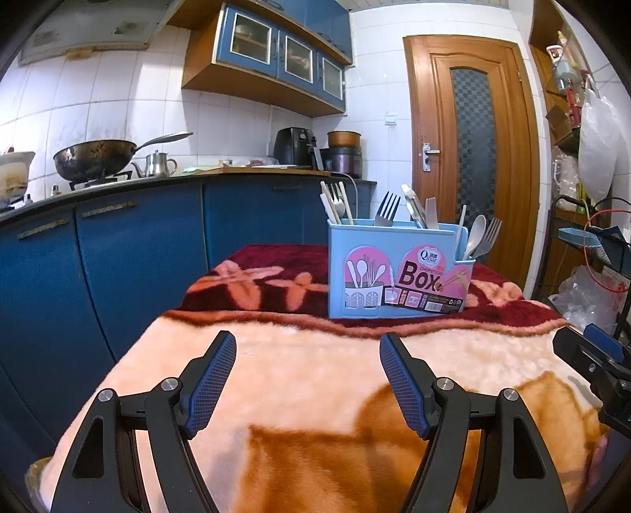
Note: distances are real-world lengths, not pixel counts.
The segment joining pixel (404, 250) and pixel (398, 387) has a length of 18 cm.
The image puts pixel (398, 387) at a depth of 9 cm.
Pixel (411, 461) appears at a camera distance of 10 cm.
